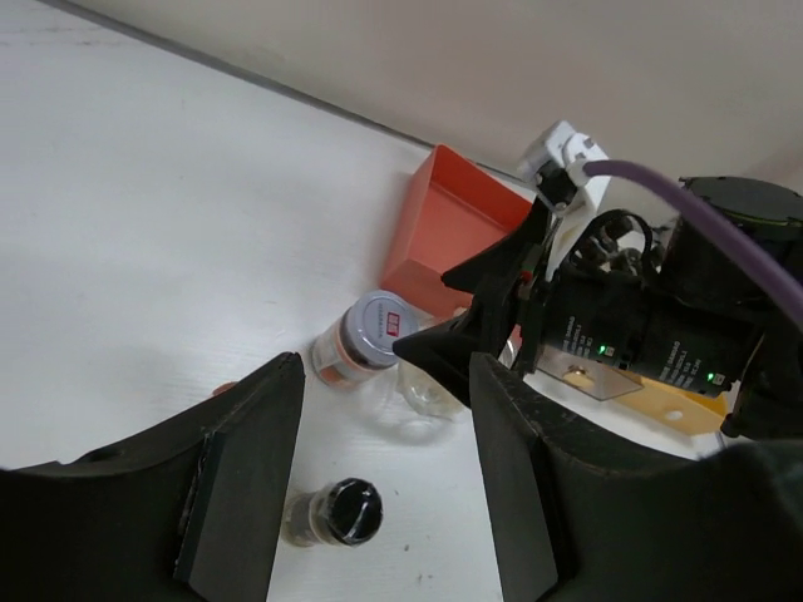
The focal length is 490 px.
Must the end effector translate rightward to align with the black-capped bottle located at column 340, row 512? No.
